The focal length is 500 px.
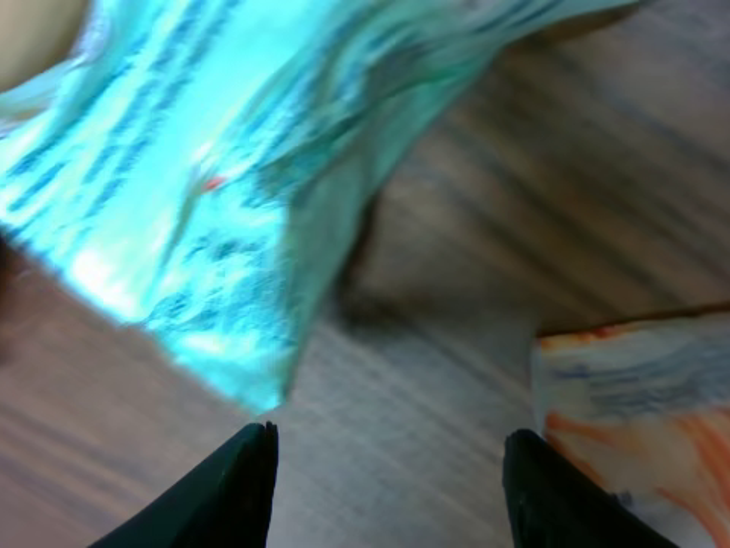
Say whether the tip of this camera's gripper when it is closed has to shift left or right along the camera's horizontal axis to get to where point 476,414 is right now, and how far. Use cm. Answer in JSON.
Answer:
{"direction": "right", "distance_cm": 2.2}

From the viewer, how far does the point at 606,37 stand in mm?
85

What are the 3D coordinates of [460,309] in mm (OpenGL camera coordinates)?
(21, -8, -108)

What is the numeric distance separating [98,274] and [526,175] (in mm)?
79

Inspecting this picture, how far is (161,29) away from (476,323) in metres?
0.080

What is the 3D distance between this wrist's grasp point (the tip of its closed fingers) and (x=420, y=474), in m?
0.036

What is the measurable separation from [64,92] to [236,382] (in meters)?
0.057

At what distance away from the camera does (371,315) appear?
0.115 m

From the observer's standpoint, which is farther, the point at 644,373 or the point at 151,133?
the point at 644,373

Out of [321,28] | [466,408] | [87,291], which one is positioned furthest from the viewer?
[466,408]

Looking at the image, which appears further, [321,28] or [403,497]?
[403,497]

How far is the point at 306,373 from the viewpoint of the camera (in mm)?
125

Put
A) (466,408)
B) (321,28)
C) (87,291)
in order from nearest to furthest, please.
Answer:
(321,28) < (87,291) < (466,408)

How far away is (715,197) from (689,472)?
55 mm

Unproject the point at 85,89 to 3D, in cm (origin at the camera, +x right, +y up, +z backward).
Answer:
(-4.1, 2.7, -7.4)

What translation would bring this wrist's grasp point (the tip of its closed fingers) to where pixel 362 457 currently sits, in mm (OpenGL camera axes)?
(-5, -13, -34)

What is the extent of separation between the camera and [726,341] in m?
0.091

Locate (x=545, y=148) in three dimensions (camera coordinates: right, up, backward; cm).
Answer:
(3.5, 2.4, -9.3)

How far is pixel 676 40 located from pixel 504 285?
0.054 meters

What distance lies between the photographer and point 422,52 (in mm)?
70

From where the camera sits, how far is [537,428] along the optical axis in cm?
11.2

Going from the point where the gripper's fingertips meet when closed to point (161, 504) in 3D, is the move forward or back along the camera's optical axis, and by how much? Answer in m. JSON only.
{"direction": "back", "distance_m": 0.030}

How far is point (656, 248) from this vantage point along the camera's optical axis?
93 mm

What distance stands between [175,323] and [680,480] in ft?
0.335

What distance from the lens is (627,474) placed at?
0.098 metres

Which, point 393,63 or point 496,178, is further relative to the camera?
point 496,178

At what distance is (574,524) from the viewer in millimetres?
61
